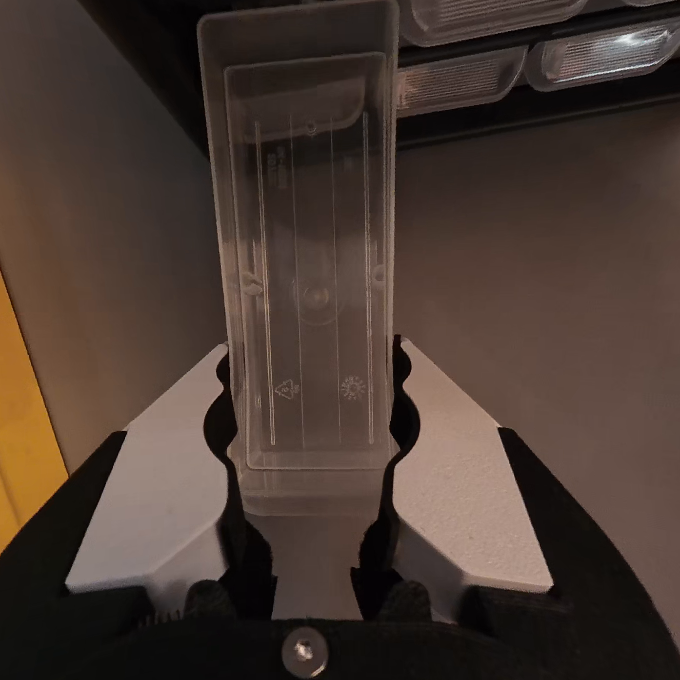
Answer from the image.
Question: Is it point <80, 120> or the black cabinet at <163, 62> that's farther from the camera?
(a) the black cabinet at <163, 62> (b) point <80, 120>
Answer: b

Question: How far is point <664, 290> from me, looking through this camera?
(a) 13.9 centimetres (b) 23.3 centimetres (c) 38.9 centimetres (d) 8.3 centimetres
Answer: b

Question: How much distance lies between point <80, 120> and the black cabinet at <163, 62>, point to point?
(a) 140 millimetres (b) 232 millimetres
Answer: a

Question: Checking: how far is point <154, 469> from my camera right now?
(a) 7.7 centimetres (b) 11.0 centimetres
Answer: a

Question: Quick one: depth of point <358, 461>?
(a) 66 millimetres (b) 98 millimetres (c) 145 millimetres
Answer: c

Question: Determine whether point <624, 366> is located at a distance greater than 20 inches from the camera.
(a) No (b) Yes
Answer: a

